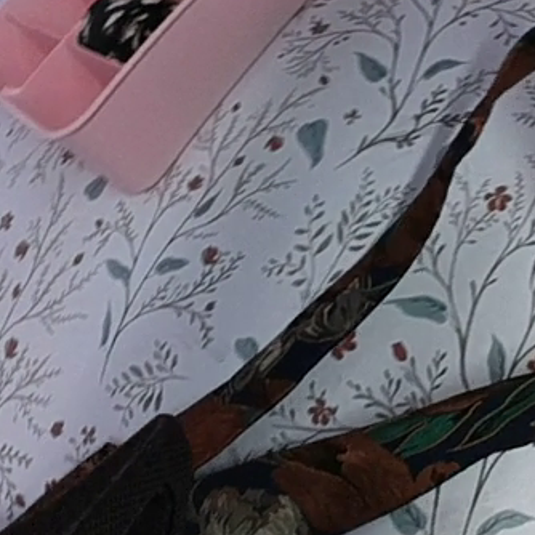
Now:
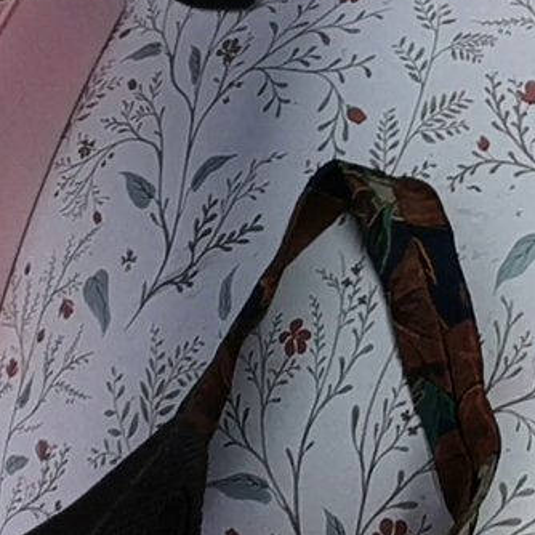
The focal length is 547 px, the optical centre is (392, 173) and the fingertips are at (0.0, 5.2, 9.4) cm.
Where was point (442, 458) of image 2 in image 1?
out of view
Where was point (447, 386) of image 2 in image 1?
out of view
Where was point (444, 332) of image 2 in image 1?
out of view
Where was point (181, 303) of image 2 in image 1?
[399, 156]
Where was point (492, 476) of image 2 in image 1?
out of view
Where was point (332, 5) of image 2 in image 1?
out of view
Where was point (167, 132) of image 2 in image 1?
[405, 33]
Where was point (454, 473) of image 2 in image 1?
out of view
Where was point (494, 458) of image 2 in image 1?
out of view
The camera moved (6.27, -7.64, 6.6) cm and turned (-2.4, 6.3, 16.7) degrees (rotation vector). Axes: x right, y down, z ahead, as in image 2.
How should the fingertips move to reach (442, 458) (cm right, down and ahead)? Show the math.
In image 1: out of view, so can't triangulate
Estimated depth ≈ 17.4 cm
Right of the camera ≈ 1.8 cm
Down from the camera ≈ 10.0 cm
Offset = (right, down, depth) - fingertips = (1.8, 10.0, 17.4) - (0.0, 5.2, 9.4) = (1.8, 4.8, 8.0) cm
Between the fingers? no
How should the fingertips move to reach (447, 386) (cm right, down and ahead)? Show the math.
In image 1: out of view, so can't triangulate
Estimated depth ≈ 17.8 cm
Right of the camera ≈ 1.9 cm
Down from the camera ≈ 7.3 cm
Offset = (right, down, depth) - fingertips = (1.9, 7.3, 17.8) - (0.0, 5.2, 9.4) = (1.9, 2.1, 8.4) cm
Between the fingers? no
